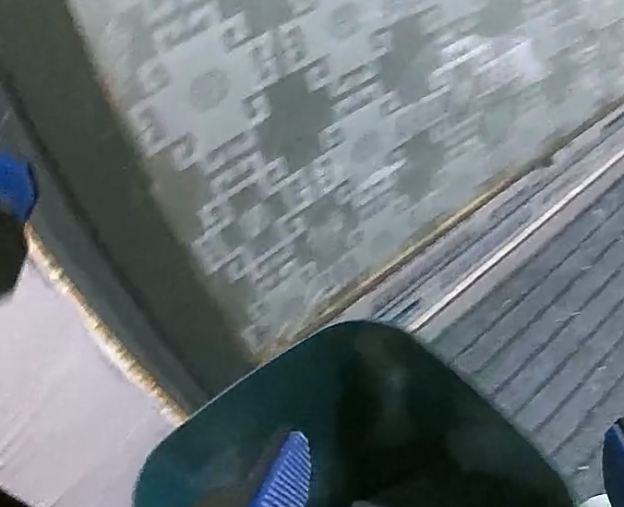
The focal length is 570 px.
Compute the norm of the vector from the surface at column 269, row 415 to the teal trash bin located at column 365, row 343. [cm] Return JSON. -> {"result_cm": 8.7}
Estimate the extra distance from the camera to the teal trash bin located at column 365, row 343 compared with the surface at column 34, row 224. [cm] Return JSON. -> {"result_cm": 8.7}
Which object has the greater depth, the surface at column 195, row 317 or the surface at column 38, row 206? Return JSON. -> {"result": "surface at column 195, row 317"}
Is the surface at column 269, row 415 more distant from the camera than 91 cm? Return JSON. -> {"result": false}
Is the surface at column 222, row 242 located more distant from the camera compared to the surface at column 44, row 386? Return JSON. -> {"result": true}
distance from the surface at column 38, row 206 to the surface at column 342, row 152 in cm? Return JSON. -> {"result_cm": 24.8}
I want to know how far the surface at column 342, row 152 is from the camera. [cm] Return JSON. -> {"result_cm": 45.7}
